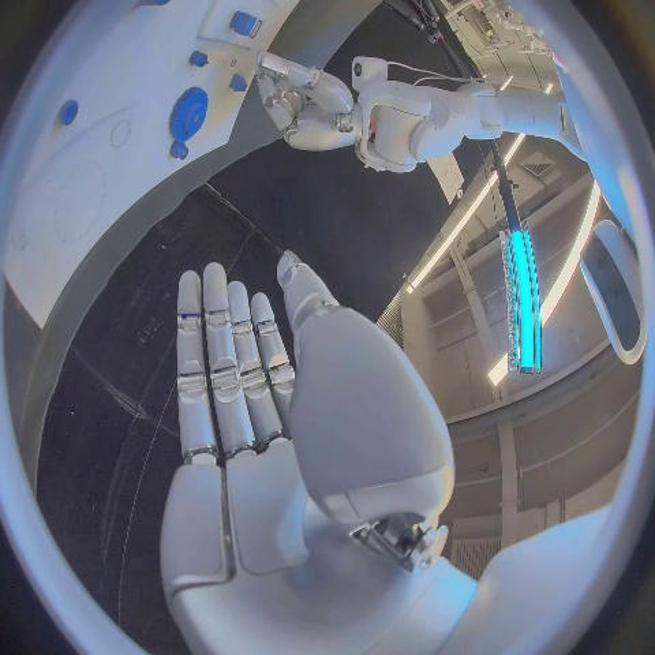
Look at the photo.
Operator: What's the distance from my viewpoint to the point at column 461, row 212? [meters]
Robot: 1.855 meters
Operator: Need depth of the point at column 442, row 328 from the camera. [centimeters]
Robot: 245.9 centimeters
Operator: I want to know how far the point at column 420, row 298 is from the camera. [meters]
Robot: 2.649 meters
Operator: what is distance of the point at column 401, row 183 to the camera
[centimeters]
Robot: 89.1 centimeters
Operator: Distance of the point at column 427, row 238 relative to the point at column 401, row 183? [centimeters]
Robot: 35.8 centimeters
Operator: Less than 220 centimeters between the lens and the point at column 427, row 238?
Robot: Yes
